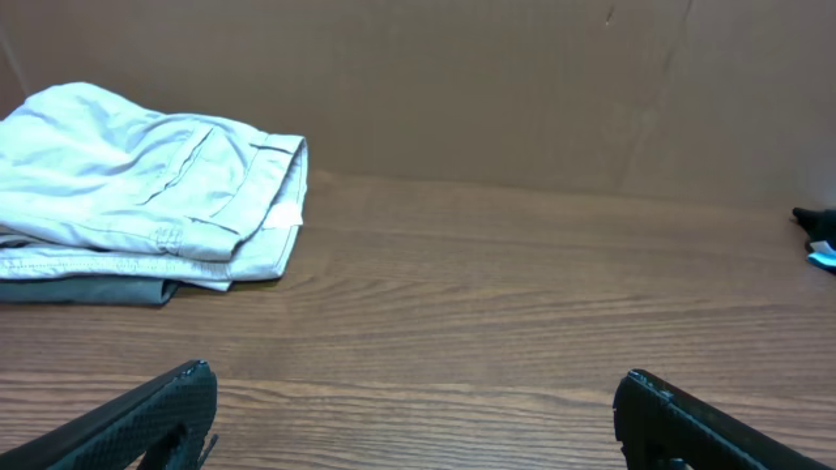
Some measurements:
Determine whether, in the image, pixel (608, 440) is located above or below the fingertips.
below
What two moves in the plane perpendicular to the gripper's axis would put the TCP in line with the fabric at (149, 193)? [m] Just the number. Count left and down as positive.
(+0.247, +0.063)
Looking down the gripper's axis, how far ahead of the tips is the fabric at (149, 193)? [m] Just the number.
0.292
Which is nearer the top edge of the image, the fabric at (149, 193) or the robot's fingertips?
the fabric at (149, 193)
